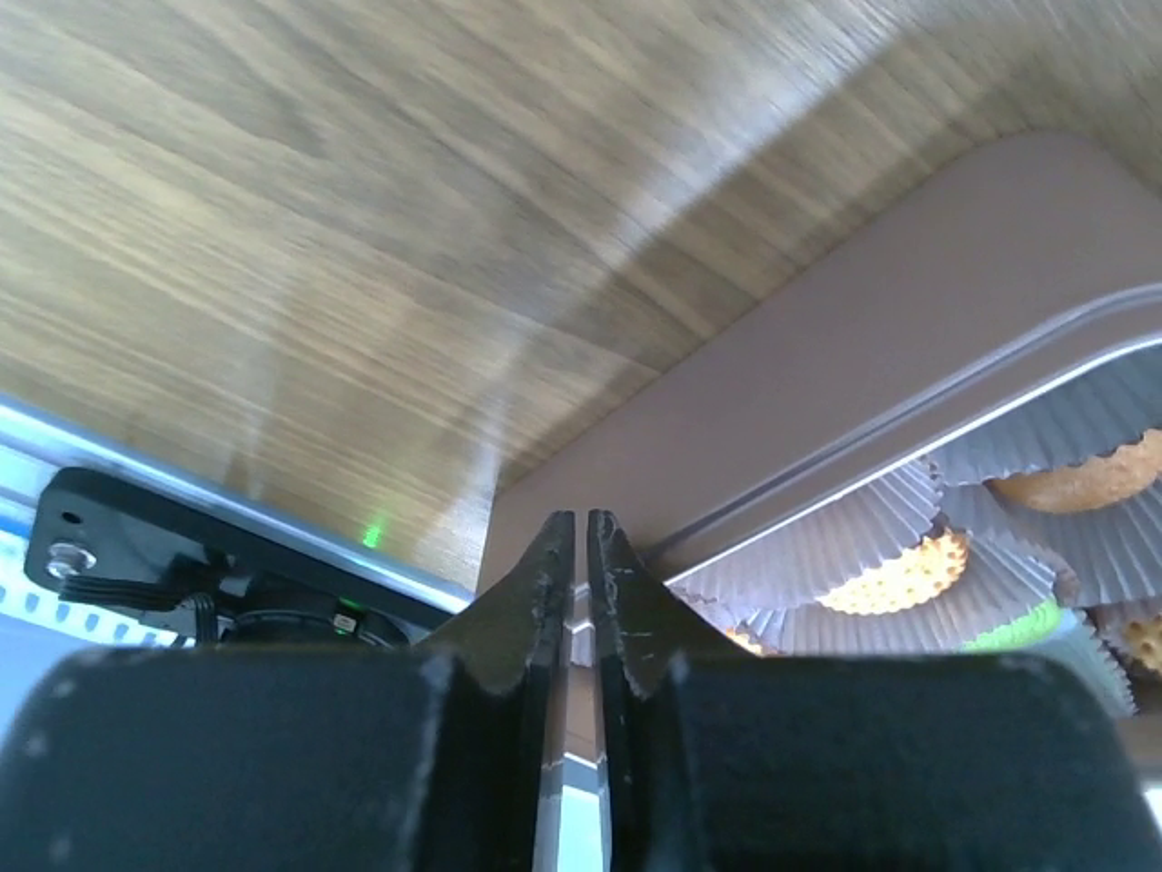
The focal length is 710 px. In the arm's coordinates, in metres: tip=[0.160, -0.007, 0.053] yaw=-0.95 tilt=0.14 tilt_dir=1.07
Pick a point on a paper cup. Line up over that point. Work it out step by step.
Paper cup: pixel (805, 558)
Spot straight below the gripper: (586, 382)
Gap right in the picture ≈ 0.059 m
Gap up in the picture ≈ -0.033 m
Picture right, in the arm's axes = (cos(yaw), sin(yaw)) = (cos(-0.95), sin(-0.95)) = (0.582, -0.813)
Picture up, in the arm's axes = (-sin(yaw), cos(yaw)) = (0.813, 0.582)
Move = gap right × picture right + gap up × picture up = 0.059 × (0.582, -0.813) + (-0.033) × (0.813, 0.582) = (0.008, -0.067) m
New position = tip + move = (0.160, -0.007) + (0.008, -0.067) = (0.168, -0.074) m
Distance to move = √(0.008² + (-0.067)²) = 0.067 m
Lined up before moving (within 0.02 m)? 0.067 ≥ 0.02, so no
